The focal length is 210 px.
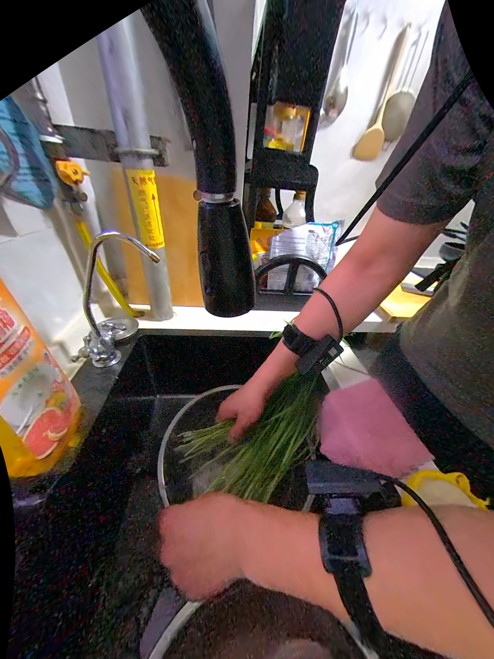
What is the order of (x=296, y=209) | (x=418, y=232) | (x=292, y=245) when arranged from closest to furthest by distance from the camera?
(x=418, y=232), (x=292, y=245), (x=296, y=209)

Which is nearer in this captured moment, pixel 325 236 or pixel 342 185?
pixel 325 236

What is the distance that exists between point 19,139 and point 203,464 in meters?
0.537

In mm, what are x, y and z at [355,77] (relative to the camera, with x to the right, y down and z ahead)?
(352, -820, 692)

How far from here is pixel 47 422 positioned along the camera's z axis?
22.2 cm

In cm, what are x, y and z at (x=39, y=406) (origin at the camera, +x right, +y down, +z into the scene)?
(-20.5, 7.6, 21.0)

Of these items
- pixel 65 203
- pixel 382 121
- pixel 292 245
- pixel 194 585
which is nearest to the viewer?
pixel 194 585

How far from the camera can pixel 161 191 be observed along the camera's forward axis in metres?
0.393

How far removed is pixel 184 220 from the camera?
1.576 feet

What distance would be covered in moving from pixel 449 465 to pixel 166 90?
0.647 metres

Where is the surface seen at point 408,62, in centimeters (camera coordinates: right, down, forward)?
(51.4, -85.2, 67.8)

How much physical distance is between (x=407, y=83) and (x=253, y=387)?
109.7cm

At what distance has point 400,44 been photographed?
0.662 meters

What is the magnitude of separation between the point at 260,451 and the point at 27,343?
348mm

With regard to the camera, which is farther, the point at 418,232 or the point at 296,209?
the point at 296,209

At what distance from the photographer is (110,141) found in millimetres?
359

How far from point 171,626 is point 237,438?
0.207 meters

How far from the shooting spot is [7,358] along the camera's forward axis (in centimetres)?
17.9

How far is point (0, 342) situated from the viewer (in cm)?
17.4

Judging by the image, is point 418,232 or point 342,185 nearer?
point 418,232

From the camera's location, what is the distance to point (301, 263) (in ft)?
1.704

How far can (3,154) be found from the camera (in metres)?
0.261

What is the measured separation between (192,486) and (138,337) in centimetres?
28.0
